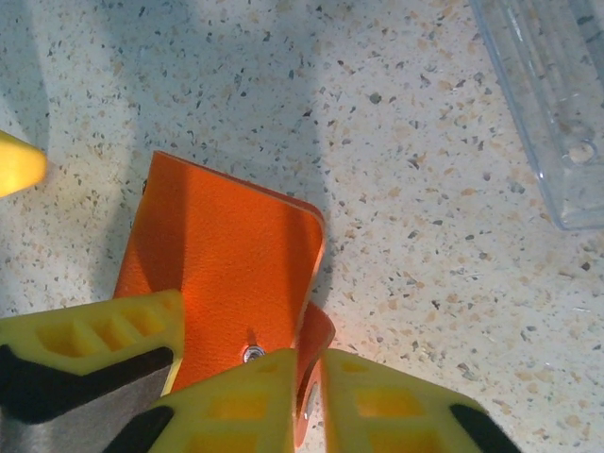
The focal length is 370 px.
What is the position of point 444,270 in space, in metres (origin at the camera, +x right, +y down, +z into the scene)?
(0.043, 0.012, 0.112)

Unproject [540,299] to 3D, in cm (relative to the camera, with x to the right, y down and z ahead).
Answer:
(6.7, 2.0, 10.3)

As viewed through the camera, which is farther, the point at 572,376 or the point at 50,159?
the point at 50,159

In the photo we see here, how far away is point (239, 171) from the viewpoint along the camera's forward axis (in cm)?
13.4

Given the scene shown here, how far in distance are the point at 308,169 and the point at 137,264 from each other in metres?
0.070

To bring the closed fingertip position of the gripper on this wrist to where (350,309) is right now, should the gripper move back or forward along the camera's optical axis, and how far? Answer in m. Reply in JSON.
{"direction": "forward", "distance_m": 0.028}

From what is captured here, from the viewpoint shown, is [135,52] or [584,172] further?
[135,52]

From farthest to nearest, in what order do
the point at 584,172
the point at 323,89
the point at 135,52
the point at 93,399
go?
the point at 135,52 > the point at 323,89 > the point at 584,172 > the point at 93,399

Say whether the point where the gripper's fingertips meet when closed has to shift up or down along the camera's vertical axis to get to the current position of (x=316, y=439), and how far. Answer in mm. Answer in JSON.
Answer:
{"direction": "down", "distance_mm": 37}

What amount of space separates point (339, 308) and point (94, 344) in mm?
71

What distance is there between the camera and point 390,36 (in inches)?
4.56

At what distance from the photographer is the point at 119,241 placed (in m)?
0.153

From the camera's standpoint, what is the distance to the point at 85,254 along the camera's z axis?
0.525 feet

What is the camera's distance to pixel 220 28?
0.136 meters

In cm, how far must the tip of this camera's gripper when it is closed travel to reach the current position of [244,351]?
2.6

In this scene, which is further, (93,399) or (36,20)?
(36,20)

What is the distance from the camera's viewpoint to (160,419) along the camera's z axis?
60mm

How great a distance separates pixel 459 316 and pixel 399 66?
7.9cm

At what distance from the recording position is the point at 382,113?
11.7cm

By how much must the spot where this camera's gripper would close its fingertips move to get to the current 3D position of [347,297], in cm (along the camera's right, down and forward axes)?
(1.3, -1.2, 2.9)

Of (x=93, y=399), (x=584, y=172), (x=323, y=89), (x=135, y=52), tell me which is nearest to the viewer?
(x=93, y=399)

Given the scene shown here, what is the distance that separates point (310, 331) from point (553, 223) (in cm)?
7.5

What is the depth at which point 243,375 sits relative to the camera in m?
0.076

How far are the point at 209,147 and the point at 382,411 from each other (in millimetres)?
107

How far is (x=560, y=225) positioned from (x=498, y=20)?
0.061 m

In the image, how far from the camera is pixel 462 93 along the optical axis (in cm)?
10.9

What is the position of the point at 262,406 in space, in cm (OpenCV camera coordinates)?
(-0.7, 3.1, 6.5)
